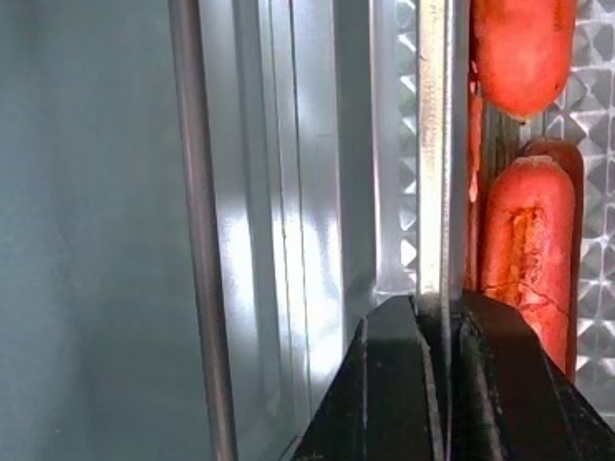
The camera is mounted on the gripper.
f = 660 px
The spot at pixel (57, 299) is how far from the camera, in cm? 15.0 centimeters.
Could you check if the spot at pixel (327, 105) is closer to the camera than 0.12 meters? No.
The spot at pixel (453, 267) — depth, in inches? 3.3 inches.
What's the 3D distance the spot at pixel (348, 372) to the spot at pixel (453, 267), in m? 0.021 meters.
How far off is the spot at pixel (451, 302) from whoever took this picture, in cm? 8.4 centimeters.
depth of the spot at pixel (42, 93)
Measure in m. 0.146 meters.
